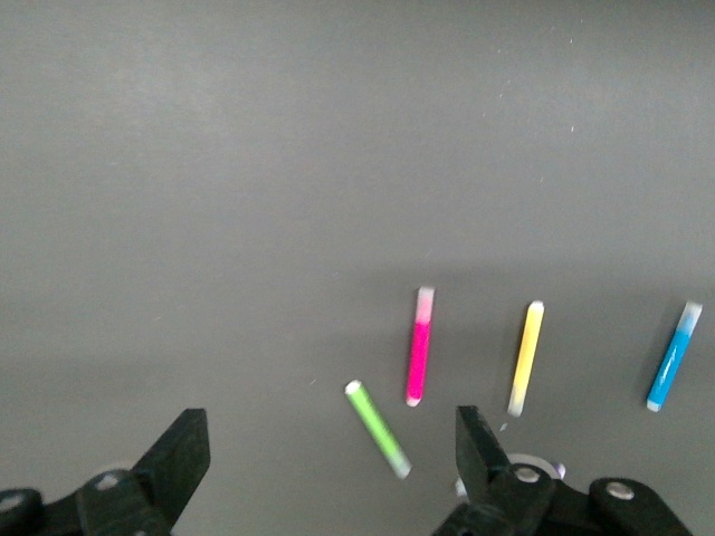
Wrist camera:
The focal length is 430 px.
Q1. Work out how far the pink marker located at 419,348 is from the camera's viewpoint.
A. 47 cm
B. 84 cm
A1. A

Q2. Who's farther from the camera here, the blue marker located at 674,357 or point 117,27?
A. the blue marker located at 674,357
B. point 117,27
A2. A

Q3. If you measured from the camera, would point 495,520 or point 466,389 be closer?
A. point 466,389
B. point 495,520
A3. B

